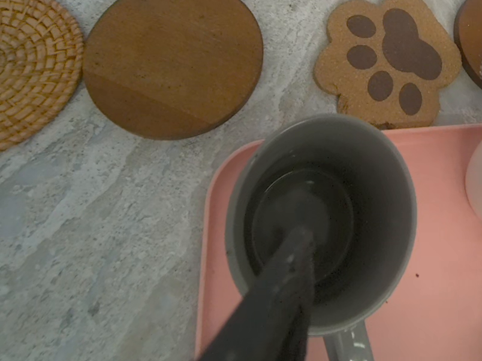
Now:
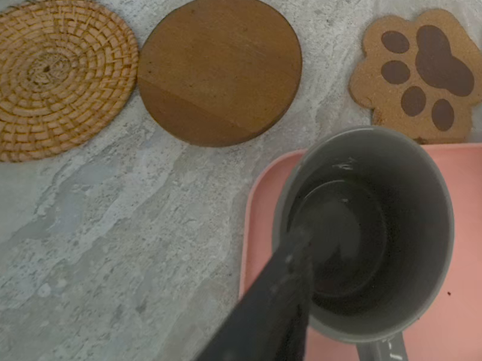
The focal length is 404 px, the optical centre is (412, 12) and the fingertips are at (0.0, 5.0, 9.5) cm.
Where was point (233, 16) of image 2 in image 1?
[188, 2]
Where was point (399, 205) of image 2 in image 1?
[363, 191]
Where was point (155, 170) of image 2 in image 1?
[106, 166]
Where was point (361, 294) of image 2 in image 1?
[326, 282]
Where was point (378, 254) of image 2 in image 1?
[345, 240]
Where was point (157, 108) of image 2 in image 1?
[105, 101]
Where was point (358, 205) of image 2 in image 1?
[326, 193]
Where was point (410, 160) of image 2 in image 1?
[372, 147]
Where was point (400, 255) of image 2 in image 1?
[364, 240]
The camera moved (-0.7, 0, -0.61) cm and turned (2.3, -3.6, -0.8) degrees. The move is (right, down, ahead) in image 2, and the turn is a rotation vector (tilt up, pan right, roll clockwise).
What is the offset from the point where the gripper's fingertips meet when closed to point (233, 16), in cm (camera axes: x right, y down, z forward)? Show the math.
In image 1: (188, 2)
Lens distortion: small
Corrected for the turn = (188, 2) rotated by (-2.3, 3.6, 0.8) degrees = (220, 15)
Disparity in x = 220 - 233 = -13 px
Pixels from centre = 220 - 412 = -192 px
Depth = (focal length × move right - pixels from centre × move ahead) / disparity = (404 × (-0.7) - (-192) × (-0.61)) / (-13) = (-282.8 - 117.12) / (-13) = -399.92 / (-13) = 30.8 cm
Right of the camera = (x - centre x) × depth / focal length = (233 - 412) × 30.8 / 404 = -13.6 cm
Down from the camera = (y - centre y) × depth / focal length = (16 - 12) × 30.8 / 404 = 0.3 cm
From the fingertips = (right, down, depth) - fingertips = (-13.6, 0.3, 30.8) - (0.0, 5.0, 9.5) = (-13.6, -4.7, 21.3) cm
Between the fingers? no
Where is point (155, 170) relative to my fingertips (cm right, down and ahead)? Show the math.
In image 1: (106, 166)
Lens distortion: small
Corrected for the turn = (106, 166) rotated by (-2.3, 3.6, 0.8) degrees = (138, 174)
Disparity in x = 138 - 155 = -17 px
Pixels from centre = 138 - 412 = -274 px
Depth = (focal length × move right - pixels from centre × move ahead) / disparity = (404 × (-0.7) - (-274) × (-0.61)) / (-17) = (-282.8 - 167.14) / (-17) = -449.94 / (-17) = 26.5 cm
Right of the camera ≈ -16.8 cm
Down from the camera ≈ 9.7 cm
From the fingertips = (right, down, depth) - fingertips = (-16.8, 9.7, 26.5) - (0.0, 5.0, 9.5) = (-16.8, 4.7, 17.0) cm
Between the fingers? no
